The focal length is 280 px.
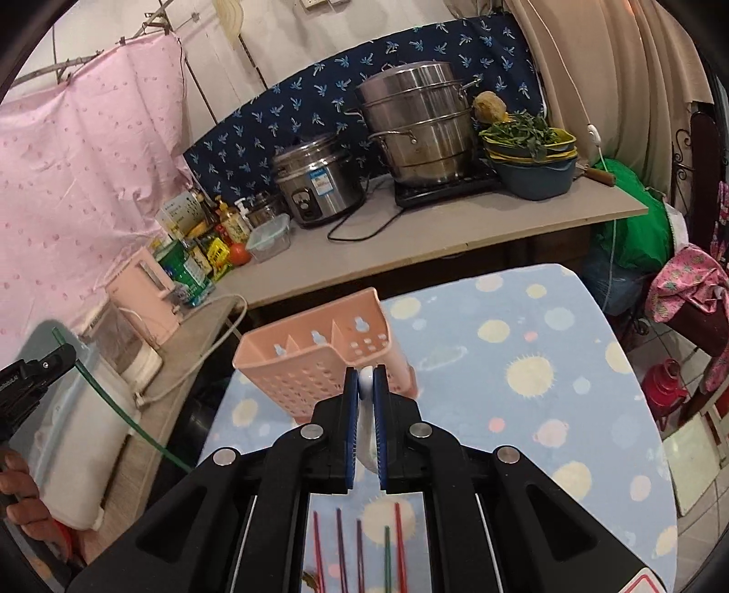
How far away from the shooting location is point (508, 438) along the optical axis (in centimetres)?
25.3

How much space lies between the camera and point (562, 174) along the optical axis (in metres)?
0.46

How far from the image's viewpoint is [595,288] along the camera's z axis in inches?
27.31

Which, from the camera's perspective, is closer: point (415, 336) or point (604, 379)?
point (604, 379)

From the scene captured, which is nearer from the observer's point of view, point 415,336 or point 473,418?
point 473,418

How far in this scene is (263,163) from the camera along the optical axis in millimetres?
975

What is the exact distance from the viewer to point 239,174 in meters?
1.01

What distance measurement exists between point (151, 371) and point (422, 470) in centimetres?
69.2

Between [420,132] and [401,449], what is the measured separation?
0.65 meters

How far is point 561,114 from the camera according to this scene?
601 millimetres

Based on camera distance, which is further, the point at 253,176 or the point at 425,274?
the point at 253,176

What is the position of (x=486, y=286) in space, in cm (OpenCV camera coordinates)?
(19.8, -3.3, 43.8)

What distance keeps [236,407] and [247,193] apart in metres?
0.96

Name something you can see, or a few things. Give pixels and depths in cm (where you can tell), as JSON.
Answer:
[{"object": "green chopstick", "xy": [119, 411]}, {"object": "perforated holder", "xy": [315, 361], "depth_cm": 28.2}, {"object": "white utensil", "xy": [366, 381]}]

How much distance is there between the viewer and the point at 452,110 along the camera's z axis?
20.34 inches

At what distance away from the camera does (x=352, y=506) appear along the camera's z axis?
0.26 m

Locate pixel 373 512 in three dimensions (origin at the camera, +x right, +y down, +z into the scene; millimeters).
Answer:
(8, 223, 249)

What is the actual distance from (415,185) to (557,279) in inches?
17.15
